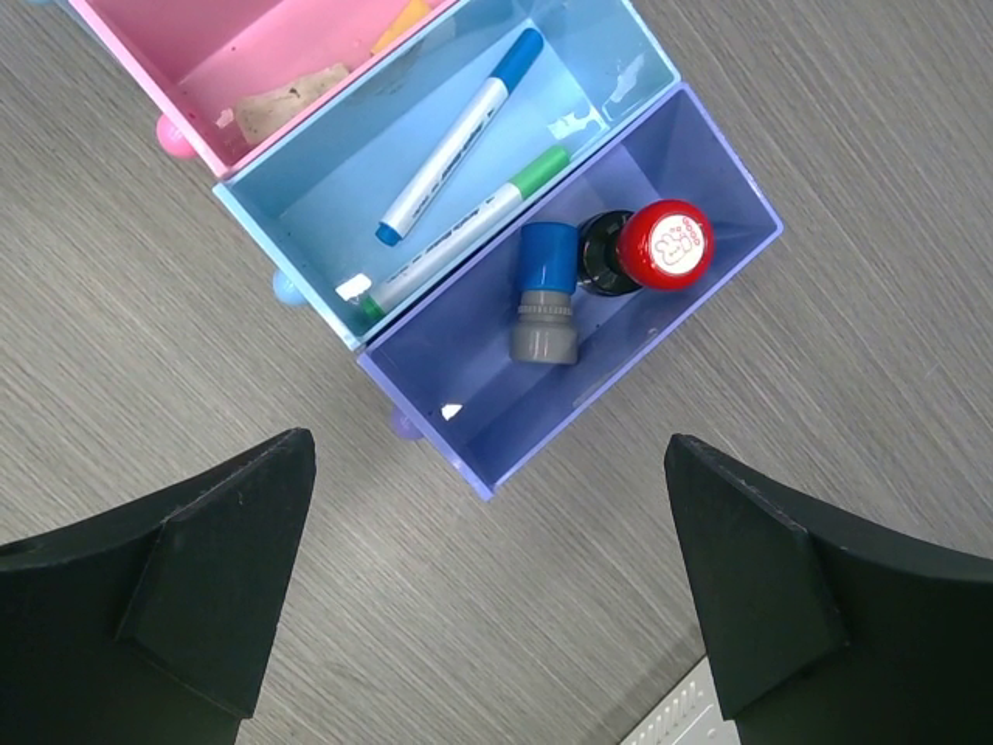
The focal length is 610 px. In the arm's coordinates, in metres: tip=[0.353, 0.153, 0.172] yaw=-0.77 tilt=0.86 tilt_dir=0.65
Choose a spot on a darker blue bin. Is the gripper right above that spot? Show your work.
Darker blue bin: pixel (466, 396)
Going straight down, the gripper lands at: (439, 398)
Offset right in the picture ≈ 0.013 m
Offset up in the picture ≈ 0.001 m
Picture right, in the arm's axes = (cos(yaw), sin(yaw)) = (cos(-0.77), sin(-0.77)) = (0.718, -0.696)
Picture up, in the arm's axes = (-sin(yaw), cos(yaw)) = (0.696, 0.718)
Move = offset right · picture right + offset up · picture up = 0.013 · (0.718, -0.696) + 0.001 · (0.696, 0.718) = (0.010, -0.008) m
New position = tip + move = (0.353, 0.153) + (0.010, -0.008) = (0.363, 0.145) m
Distance to move = √(0.010² + (-0.008)²) = 0.013 m
Lined up (within 0.02 m)? 0.013 < 0.02, so yes
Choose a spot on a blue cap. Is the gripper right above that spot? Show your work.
Blue cap: pixel (461, 137)
Going straight down, the gripper lands at: (439, 398)
Offset right in the picture ≈ 0.008 m
Offset up in the picture ≈ 0.122 m
Picture right, in the arm's axes = (cos(yaw), sin(yaw)) = (cos(-0.77), sin(-0.77)) = (0.718, -0.696)
Picture up, in the arm's axes = (-sin(yaw), cos(yaw)) = (0.696, 0.718)
Move = offset right · picture right + offset up · picture up = 0.008 · (0.718, -0.696) + 0.122 · (0.696, 0.718) = (0.091, 0.082) m
New position = tip + move = (0.353, 0.153) + (0.091, 0.082) = (0.444, 0.235) m
Distance to move = √(0.091² + 0.082²) = 0.122 m
Lined up (within 0.02 m)? 0.122 ≥ 0.02, so no
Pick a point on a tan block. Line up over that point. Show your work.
Tan block: pixel (284, 103)
Going straight down, the gripper lands at: (439, 398)
Offset right in the picture ≈ -0.071 m
Offset up in the picture ≈ 0.132 m
Picture right, in the arm's axes = (cos(yaw), sin(yaw)) = (cos(-0.77), sin(-0.77)) = (0.718, -0.696)
Picture up, in the arm's axes = (-sin(yaw), cos(yaw)) = (0.696, 0.718)
Move = offset right · picture right + offset up · picture up = -0.071 · (0.718, -0.696) + 0.132 · (0.696, 0.718) = (0.041, 0.144) m
New position = tip + move = (0.353, 0.153) + (0.041, 0.144) = (0.394, 0.297) m
Distance to move = √(0.041² + 0.144²) = 0.150 m
Lined up already (within 0.02 m)? 0.150 ≥ 0.02, so no
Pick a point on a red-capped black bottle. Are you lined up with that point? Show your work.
Red-capped black bottle: pixel (652, 249)
Going straight down, the gripper lands at: (439, 398)
Offset right in the picture ≈ 0.075 m
Offset up in the picture ≈ 0.063 m
Picture right, in the arm's axes = (cos(yaw), sin(yaw)) = (cos(-0.77), sin(-0.77)) = (0.718, -0.696)
Picture up, in the arm's axes = (-sin(yaw), cos(yaw)) = (0.696, 0.718)
Move = offset right · picture right + offset up · picture up = 0.075 · (0.718, -0.696) + 0.063 · (0.696, 0.718) = (0.098, -0.007) m
New position = tip + move = (0.353, 0.153) + (0.098, -0.007) = (0.451, 0.146) m
Distance to move = √(0.098² + (-0.007)²) = 0.098 m
Lined up (within 0.02 m)? 0.098 ≥ 0.02, so no
